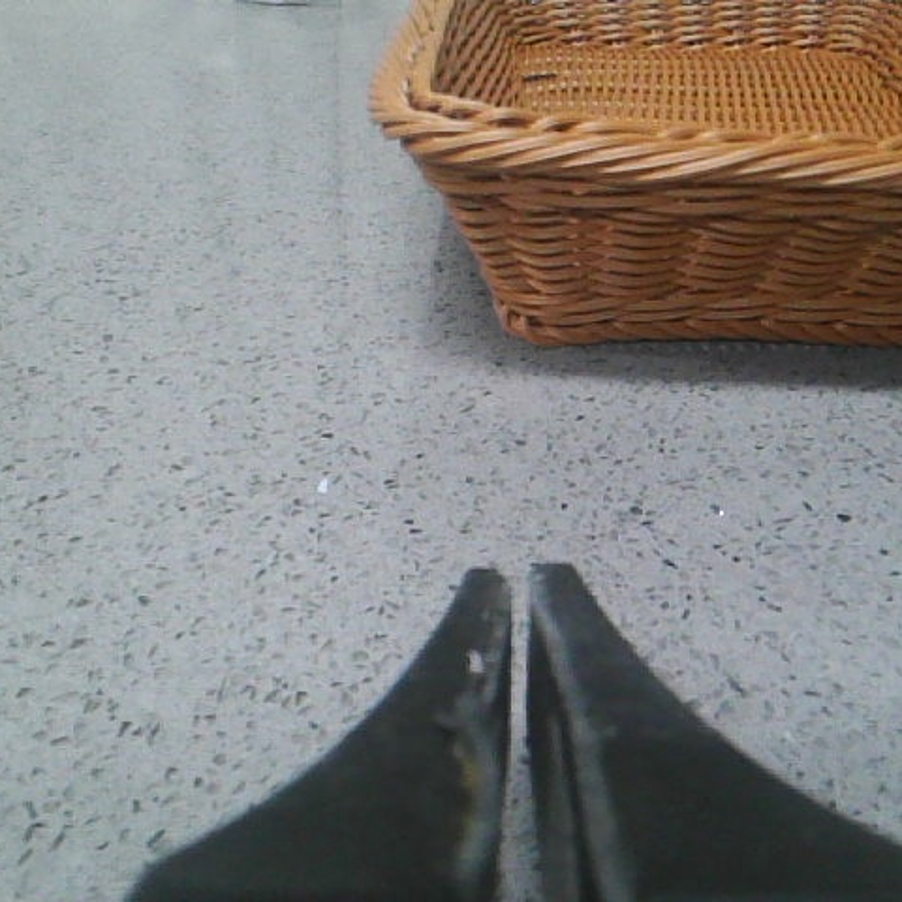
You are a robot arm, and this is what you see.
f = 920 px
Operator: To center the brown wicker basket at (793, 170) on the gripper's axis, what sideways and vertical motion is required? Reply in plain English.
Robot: 5.9 cm right and 5.1 cm up, roughly.
